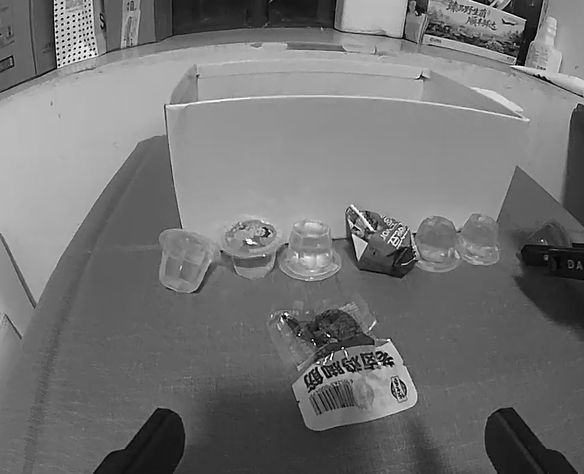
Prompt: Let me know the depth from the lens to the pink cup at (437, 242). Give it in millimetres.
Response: approx. 270mm

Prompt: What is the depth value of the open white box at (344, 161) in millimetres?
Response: approx. 261mm

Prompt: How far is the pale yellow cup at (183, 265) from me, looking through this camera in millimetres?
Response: approx. 241mm

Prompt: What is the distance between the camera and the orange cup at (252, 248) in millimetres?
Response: approx. 248mm

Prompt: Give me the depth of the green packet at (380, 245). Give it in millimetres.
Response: approx. 254mm

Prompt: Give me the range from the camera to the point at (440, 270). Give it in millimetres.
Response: approx. 275mm

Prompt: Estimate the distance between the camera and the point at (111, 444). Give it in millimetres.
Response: approx. 157mm

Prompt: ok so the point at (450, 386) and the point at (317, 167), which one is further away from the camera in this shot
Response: the point at (317, 167)

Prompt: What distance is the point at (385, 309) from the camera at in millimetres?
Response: approx. 240mm

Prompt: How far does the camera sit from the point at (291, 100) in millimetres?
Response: approx. 228mm

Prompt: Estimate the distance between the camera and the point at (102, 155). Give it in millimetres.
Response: approx. 569mm

